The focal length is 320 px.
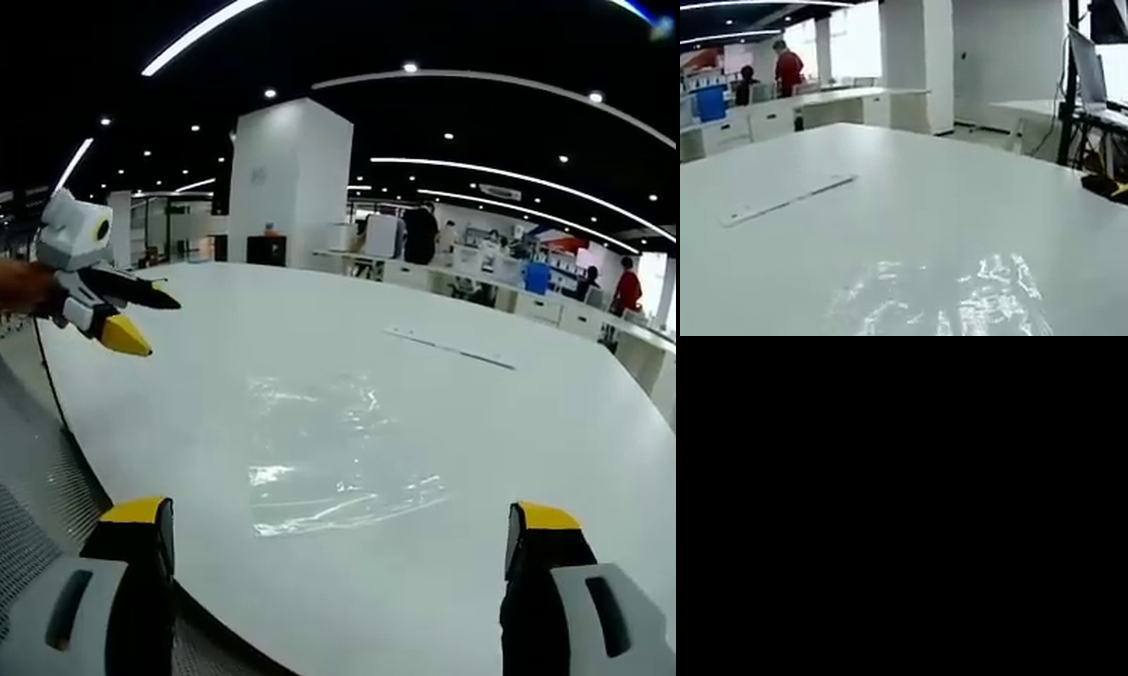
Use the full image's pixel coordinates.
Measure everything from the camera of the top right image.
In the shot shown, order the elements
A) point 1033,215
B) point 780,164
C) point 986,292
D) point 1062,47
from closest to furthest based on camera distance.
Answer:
point 986,292
point 1033,215
point 780,164
point 1062,47

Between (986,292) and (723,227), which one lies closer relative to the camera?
(986,292)

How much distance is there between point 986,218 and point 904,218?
131 mm

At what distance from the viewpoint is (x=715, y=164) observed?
2.801 ft

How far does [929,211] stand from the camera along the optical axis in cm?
52.0

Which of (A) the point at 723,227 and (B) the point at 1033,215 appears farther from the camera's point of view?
(B) the point at 1033,215

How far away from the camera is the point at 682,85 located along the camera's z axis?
15.453 feet

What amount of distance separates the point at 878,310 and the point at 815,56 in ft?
22.966

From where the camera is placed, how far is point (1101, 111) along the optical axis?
2.942 feet

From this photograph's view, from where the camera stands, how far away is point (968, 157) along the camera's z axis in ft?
2.744

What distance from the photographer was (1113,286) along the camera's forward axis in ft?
1.053

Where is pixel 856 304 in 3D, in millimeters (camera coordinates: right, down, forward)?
(-48, 139, 303)

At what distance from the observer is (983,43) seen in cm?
481.8

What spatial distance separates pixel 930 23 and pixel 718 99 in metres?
3.153

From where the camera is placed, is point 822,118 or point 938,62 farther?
point 938,62

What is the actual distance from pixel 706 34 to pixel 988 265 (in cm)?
720.2

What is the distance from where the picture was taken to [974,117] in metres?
5.209

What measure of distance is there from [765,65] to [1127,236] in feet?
22.609

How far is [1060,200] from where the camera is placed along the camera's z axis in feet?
1.883

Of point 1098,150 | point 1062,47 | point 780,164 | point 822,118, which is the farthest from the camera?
point 1062,47

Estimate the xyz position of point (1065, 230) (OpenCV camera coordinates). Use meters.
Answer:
(0.259, 0.088, 0.459)

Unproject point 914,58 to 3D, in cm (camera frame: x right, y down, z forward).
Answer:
(16.4, -160.0, 446.7)

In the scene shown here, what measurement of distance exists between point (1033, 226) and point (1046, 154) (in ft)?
7.000
